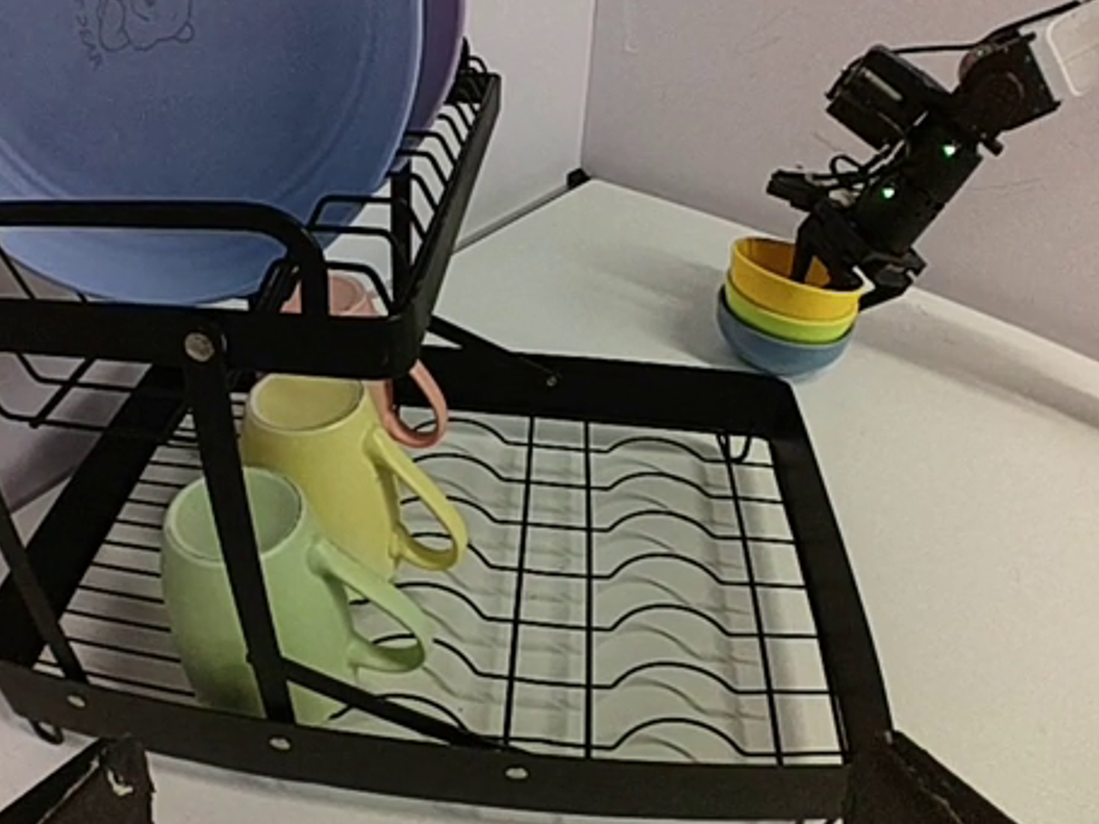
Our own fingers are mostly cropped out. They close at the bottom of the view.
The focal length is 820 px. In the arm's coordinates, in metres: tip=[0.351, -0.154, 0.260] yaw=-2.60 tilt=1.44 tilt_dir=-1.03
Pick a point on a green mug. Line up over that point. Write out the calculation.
Green mug: pixel (312, 620)
Spot straight below the gripper: below the image
Error right in the image ≈ -0.071 m
Error up in the image ≈ 0.162 m
Image right, in the arm's axes = (cos(yaw), sin(yaw)) = (cos(-2.60), sin(-2.60)) = (-0.857, -0.516)
Image up, in the arm's axes = (-sin(yaw), cos(yaw)) = (0.516, -0.857)
Move = error right · image right + error up · image up = -0.071 · (-0.857, -0.516) + 0.162 · (0.516, -0.857) = (0.144, -0.102) m
Target = tip + move = (0.351, -0.154) + (0.144, -0.102) = (0.495, -0.256) m
Length of the move = √(0.144² + (-0.102)²) = 0.176 m
Lined up already (within 0.02 m)? 0.176 ≥ 0.02, so no
